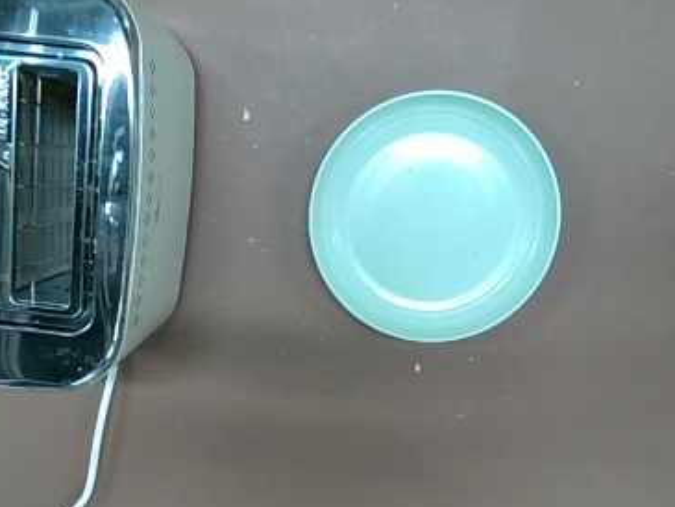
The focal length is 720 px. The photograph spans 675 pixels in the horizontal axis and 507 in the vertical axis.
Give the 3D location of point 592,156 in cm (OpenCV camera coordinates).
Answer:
(20.5, -7.7, 59.4)

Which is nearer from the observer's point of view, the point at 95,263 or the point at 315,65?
the point at 95,263

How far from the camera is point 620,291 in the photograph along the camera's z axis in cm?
60.6

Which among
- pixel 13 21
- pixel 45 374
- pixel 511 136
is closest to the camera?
pixel 13 21

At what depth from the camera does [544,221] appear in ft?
1.90

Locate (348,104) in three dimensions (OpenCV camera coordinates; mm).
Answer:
(8, -118, 589)

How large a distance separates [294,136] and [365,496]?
32.0cm

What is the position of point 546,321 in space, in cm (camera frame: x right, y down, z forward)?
(17.6, 5.8, 60.9)

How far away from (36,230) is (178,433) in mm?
259

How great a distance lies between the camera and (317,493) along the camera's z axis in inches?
24.69

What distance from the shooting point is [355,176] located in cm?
58.4

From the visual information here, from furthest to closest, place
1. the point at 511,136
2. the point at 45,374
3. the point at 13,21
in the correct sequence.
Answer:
the point at 511,136 > the point at 45,374 > the point at 13,21

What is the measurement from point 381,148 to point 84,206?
25.5cm

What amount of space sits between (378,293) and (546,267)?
0.445ft

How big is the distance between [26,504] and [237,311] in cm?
27.0

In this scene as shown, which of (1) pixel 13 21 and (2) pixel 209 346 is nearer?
(1) pixel 13 21

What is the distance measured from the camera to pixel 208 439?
24.46 inches

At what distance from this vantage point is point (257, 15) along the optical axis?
58.1 cm

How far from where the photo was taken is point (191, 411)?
618 mm

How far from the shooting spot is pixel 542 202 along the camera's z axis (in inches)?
22.82

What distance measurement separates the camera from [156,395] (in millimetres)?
616

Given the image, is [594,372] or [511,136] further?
[594,372]

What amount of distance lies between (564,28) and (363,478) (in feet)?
1.34
